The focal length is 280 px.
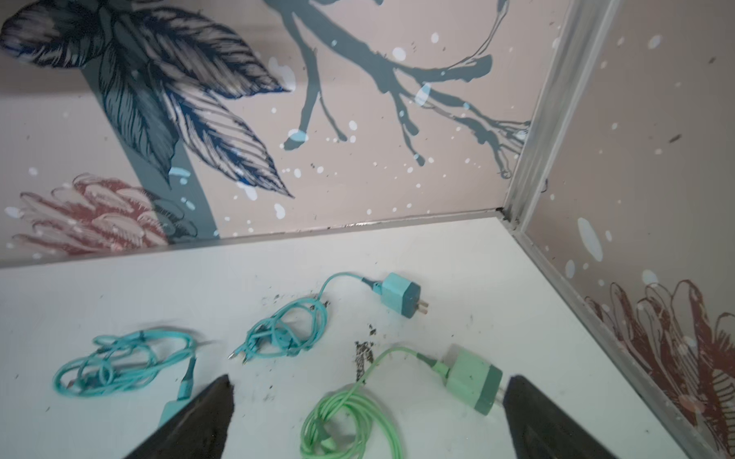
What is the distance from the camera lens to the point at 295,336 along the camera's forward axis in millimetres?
310

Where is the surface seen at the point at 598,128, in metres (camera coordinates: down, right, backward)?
(-0.131, 0.322, -0.381)

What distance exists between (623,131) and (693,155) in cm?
8.2

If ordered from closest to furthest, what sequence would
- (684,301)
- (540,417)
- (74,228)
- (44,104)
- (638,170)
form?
1. (540,417)
2. (684,301)
3. (638,170)
4. (44,104)
5. (74,228)

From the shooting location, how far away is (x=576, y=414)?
274 millimetres

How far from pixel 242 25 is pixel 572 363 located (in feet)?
1.812

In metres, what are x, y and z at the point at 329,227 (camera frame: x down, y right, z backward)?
(-0.003, -0.073, -0.533)

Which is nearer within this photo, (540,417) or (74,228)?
(540,417)

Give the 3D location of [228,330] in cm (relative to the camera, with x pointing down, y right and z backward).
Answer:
(11.9, -17.5, -34.7)

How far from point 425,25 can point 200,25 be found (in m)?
0.287

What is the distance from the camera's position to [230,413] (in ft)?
0.307

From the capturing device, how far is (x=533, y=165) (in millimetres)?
491

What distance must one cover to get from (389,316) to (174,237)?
0.408 metres

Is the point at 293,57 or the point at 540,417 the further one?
the point at 293,57

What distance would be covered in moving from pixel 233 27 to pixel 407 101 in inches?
9.80

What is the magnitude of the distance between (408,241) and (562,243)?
26.1cm

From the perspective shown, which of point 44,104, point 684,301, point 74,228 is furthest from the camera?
point 74,228

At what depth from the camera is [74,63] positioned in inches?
13.66

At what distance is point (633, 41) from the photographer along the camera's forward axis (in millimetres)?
327

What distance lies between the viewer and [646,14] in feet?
1.023

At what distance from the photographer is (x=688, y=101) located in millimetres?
281

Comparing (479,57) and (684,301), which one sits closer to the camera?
(684,301)

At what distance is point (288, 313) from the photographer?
36.4 cm
